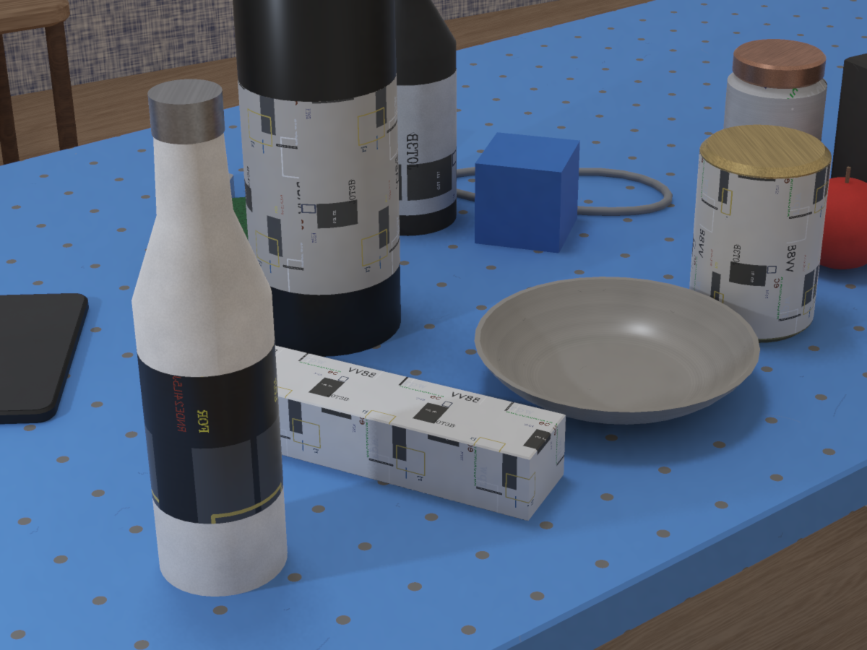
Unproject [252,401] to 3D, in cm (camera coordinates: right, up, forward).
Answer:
(-7.8, -3.3, 70.6)

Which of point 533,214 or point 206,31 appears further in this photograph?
point 206,31

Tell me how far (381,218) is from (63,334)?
20.0 cm

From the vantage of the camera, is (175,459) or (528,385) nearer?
(175,459)

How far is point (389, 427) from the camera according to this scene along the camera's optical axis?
2.649ft

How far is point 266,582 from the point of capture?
0.752 meters

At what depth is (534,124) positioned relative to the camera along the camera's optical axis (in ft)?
4.158

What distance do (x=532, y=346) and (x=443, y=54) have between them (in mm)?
219

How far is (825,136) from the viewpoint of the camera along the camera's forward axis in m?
1.241

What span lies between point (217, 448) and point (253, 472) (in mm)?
23

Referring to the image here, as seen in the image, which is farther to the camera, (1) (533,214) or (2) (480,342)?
(1) (533,214)

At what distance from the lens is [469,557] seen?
0.769m

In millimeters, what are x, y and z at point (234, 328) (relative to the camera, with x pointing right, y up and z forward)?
(-83, -2, 685)

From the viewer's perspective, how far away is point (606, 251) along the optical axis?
1.063 m

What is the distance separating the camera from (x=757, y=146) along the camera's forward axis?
3.045ft

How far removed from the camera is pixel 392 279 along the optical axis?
0.947 m

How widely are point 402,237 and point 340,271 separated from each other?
17.3 centimetres
